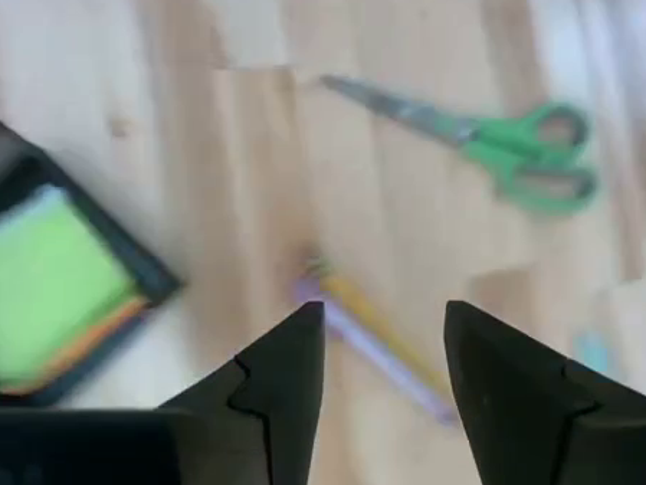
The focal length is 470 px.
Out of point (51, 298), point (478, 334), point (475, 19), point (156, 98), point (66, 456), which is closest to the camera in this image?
point (66, 456)

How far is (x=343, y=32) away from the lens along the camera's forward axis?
0.947ft

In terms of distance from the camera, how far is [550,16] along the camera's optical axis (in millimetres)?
318

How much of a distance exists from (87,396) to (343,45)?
0.804 feet

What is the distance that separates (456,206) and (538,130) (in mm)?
80

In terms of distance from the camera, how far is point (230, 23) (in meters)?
0.276

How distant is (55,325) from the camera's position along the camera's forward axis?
0.761 ft

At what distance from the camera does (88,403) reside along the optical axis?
0.794 ft

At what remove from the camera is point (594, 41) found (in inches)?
12.74

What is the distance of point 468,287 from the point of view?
287 millimetres

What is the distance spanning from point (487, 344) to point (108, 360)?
0.721ft

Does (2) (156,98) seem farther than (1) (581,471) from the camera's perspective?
Yes

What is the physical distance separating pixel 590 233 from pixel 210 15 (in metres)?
0.280

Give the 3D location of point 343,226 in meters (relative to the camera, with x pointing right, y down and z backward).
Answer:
(0.012, -0.009, -0.276)

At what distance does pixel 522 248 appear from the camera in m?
0.297

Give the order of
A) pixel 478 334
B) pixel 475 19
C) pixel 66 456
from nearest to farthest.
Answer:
pixel 66 456 < pixel 478 334 < pixel 475 19

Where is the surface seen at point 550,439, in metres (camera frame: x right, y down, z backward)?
(0.031, 0.027, -0.061)

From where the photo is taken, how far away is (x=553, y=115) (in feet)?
1.008

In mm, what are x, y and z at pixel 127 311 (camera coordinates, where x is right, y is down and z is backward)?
(-97, 34, -237)

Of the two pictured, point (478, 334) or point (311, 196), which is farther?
point (311, 196)

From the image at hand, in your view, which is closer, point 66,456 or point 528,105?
point 66,456

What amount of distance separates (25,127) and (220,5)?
0.127 m
